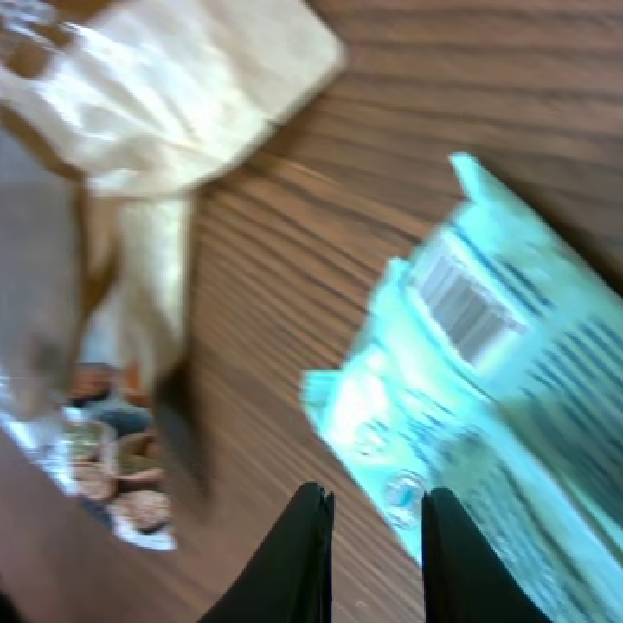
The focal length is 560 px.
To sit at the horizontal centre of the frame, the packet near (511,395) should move left.
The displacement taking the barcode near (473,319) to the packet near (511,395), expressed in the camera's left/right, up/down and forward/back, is 0.7 centimetres to the right, 1.5 centimetres down and 0.4 centimetres back.
